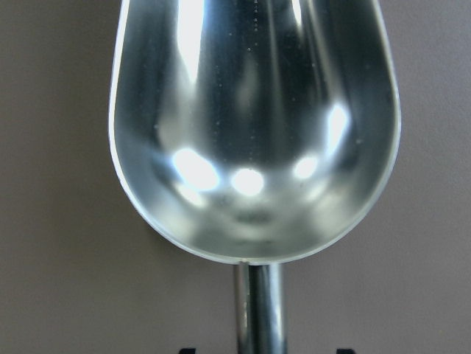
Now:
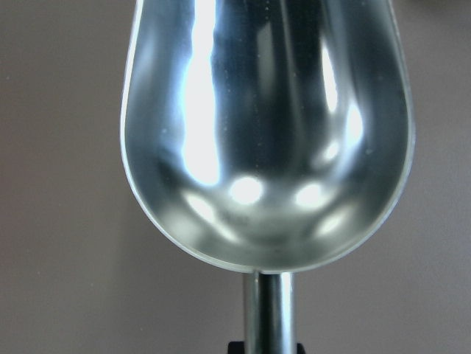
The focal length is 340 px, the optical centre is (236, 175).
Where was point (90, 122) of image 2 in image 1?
out of view
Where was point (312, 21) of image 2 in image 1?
moved
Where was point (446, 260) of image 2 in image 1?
[434, 138]
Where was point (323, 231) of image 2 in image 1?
moved
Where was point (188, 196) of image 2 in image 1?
moved
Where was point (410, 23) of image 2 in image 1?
out of view
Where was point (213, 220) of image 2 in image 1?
moved
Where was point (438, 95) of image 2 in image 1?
out of view
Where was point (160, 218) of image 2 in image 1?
moved
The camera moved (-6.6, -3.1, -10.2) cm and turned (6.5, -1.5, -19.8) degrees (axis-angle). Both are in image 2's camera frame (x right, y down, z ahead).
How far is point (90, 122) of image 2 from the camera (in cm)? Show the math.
In image 1: out of view, so can't triangulate
Depth by eye ≈ 27.8 cm
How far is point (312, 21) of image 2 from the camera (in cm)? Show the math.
In image 1: it moved, so can't triangulate
Depth by eye ≈ 12.7 cm
